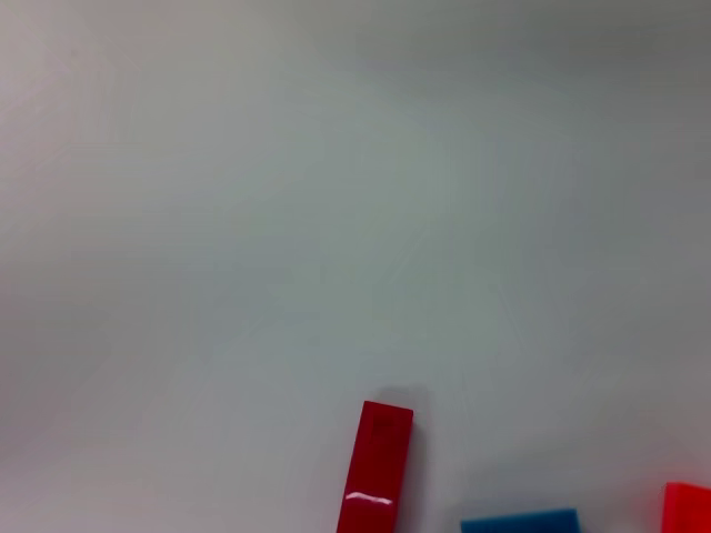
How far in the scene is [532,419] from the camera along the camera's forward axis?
0.666 ft

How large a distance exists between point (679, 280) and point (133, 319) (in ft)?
0.572

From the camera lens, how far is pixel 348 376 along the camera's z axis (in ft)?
0.692

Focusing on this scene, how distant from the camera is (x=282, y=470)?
20.5cm

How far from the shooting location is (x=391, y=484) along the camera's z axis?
19.5 cm

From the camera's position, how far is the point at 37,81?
0.252 metres

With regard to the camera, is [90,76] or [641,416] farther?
[90,76]

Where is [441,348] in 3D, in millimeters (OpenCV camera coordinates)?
(25, 25, 211)

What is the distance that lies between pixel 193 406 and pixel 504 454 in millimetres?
97

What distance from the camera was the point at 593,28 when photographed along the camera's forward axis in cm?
23.7

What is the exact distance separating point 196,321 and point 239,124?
2.83 inches

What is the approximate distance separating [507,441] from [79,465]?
13.1 cm

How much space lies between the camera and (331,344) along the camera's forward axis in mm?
214

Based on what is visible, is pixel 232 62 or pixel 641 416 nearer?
pixel 641 416

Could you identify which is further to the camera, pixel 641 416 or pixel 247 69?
pixel 247 69

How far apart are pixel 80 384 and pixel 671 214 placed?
7.74 inches

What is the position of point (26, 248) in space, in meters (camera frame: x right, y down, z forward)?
(-0.115, -0.007, 0.233)

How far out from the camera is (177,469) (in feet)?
0.679

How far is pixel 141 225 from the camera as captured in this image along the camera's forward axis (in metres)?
0.231

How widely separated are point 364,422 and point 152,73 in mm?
149

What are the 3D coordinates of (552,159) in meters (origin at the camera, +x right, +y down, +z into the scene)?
(0.063, -0.037, 0.225)
